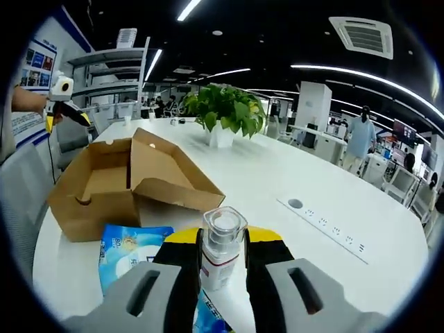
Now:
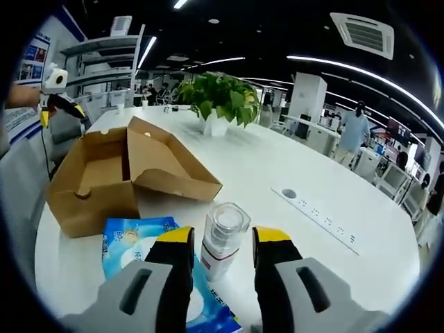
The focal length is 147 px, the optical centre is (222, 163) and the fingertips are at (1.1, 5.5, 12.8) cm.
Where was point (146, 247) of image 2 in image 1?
[142, 255]
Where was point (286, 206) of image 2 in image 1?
[292, 216]
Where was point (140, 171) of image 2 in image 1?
[139, 180]
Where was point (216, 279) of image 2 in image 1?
[214, 288]
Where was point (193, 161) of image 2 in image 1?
[197, 172]
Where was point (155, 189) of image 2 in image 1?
[155, 198]
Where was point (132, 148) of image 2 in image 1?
[135, 157]
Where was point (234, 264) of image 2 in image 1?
[235, 273]
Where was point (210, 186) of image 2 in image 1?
[212, 197]
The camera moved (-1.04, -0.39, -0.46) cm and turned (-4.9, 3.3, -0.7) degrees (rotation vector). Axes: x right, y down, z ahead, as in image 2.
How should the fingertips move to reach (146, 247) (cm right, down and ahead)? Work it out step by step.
Match in image 1: (142, 255)
Lens distortion: too large to triangulate
Depth ≈ 13.3 cm
Right of the camera ≈ -8.9 cm
Down from the camera ≈ 9.7 cm
From the fingertips = (right, down, depth) - fingertips = (-8.9, 9.7, 13.3) - (1.1, 5.5, 12.8) = (-10.0, 4.2, 0.5) cm
Is that point where the fingertips would close? no
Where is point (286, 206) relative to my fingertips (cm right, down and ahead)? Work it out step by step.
Match in image 1: (292, 216)
Lens distortion: too large to triangulate
Depth ≈ 29.7 cm
Right of the camera ≈ 14.4 cm
Down from the camera ≈ 9.6 cm
From the fingertips = (right, down, depth) - fingertips = (14.4, 9.6, 29.7) - (1.1, 5.5, 12.8) = (13.3, 4.1, 16.9) cm
Is that point where the fingertips would close? no
